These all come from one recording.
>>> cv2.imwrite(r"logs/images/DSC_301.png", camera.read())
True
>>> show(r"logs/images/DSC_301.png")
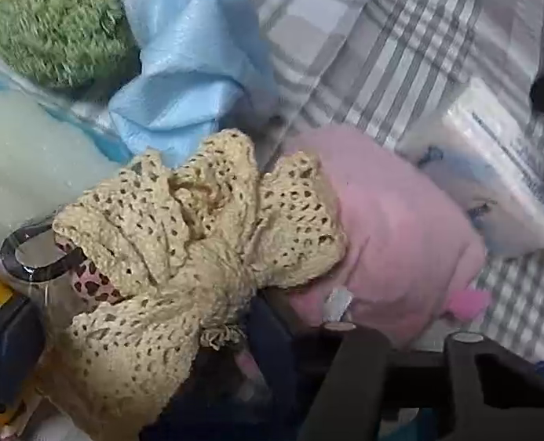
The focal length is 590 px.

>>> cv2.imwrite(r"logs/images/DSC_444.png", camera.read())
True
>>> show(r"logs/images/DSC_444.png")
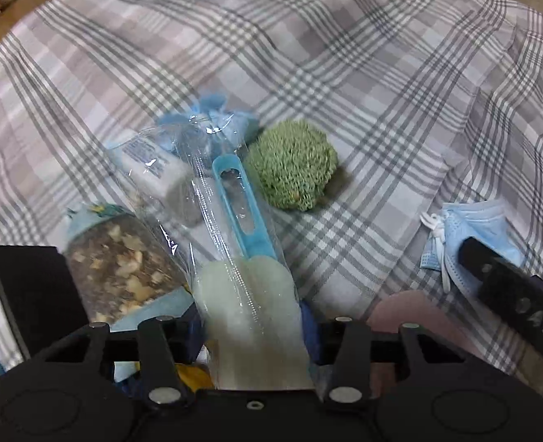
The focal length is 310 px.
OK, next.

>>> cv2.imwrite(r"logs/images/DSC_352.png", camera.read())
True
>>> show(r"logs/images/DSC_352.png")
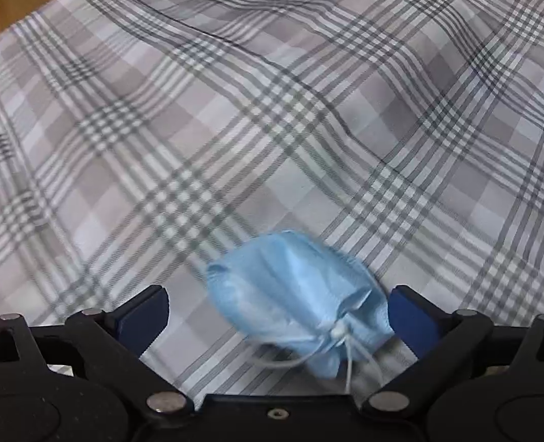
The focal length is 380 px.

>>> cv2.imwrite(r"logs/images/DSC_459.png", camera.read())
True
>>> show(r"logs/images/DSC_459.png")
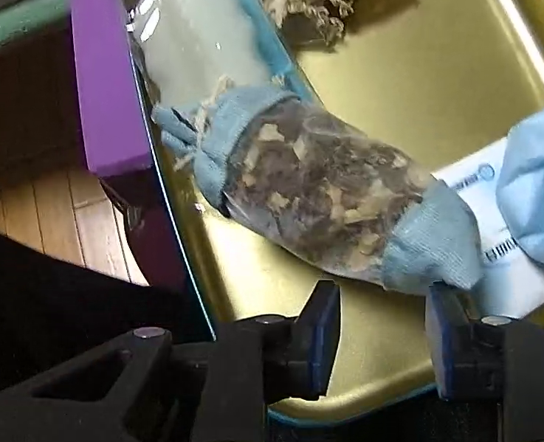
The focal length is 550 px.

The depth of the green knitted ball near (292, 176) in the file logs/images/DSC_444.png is 19 cm.
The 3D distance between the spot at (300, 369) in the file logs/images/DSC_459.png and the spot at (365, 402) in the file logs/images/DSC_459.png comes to 12 cm.
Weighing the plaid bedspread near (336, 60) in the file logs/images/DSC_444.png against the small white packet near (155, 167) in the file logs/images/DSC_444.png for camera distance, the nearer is the small white packet.
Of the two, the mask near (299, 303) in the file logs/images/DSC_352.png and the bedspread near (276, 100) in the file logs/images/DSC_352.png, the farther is the bedspread.
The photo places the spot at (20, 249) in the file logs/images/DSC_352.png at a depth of 22 cm.
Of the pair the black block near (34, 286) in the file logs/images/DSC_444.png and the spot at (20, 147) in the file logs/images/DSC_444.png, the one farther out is the spot at (20, 147) in the file logs/images/DSC_444.png.
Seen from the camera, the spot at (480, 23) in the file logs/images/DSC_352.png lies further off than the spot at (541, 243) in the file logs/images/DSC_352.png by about 8 cm.
